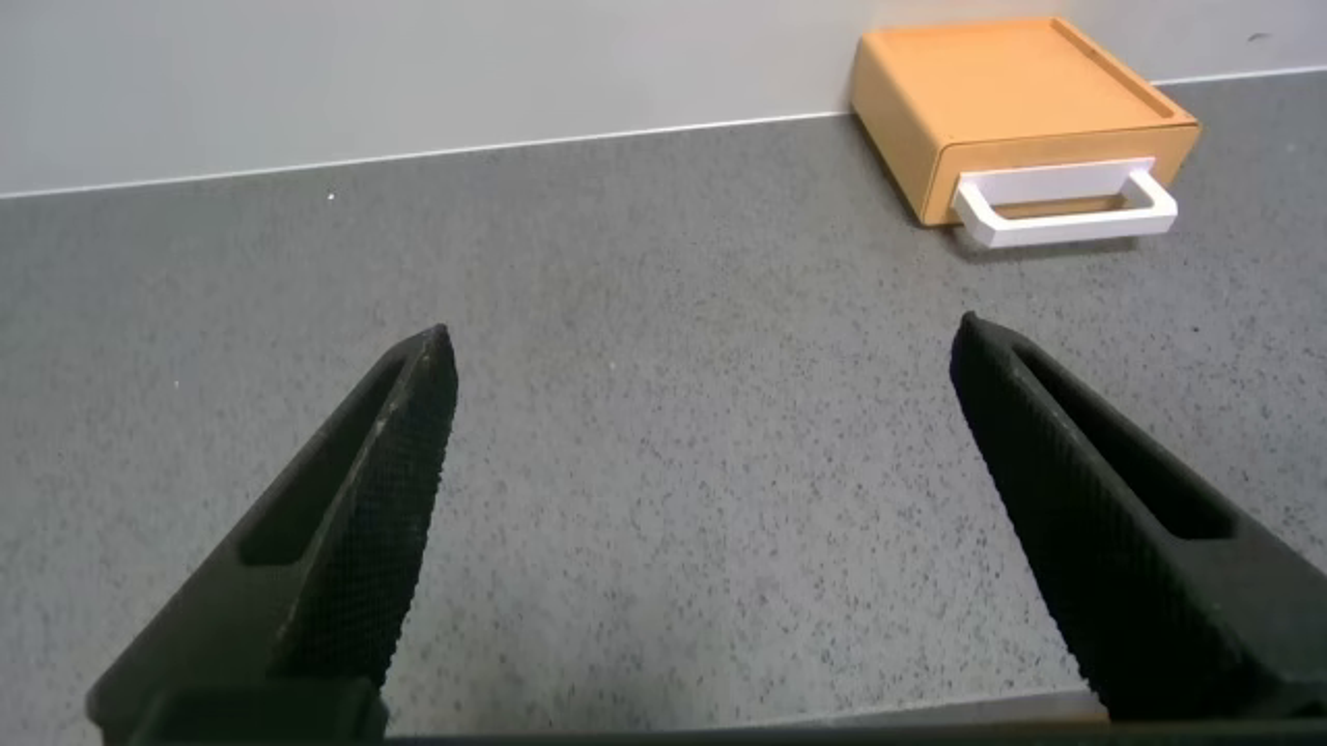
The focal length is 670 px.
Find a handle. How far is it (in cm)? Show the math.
Position in the image: (1108, 177)
Opposite edges: (959, 212), (1168, 194)
Apparent size = √((1168 − 959)² + (212 − 194)²) = 210 px
True size ≈ 15.0 cm
Depth = focal length × true size ÷ apparent size = 670 × 15.0 ÷ 210 = 47.9 cm
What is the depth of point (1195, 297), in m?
0.475
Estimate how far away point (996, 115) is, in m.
0.523
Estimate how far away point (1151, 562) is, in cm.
7.0
